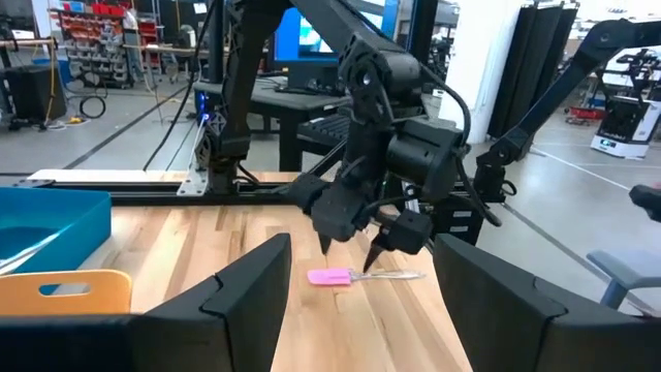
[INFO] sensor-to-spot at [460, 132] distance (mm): 329
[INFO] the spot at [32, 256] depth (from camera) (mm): 382
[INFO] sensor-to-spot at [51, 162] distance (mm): 2734
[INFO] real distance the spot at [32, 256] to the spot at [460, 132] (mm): 494
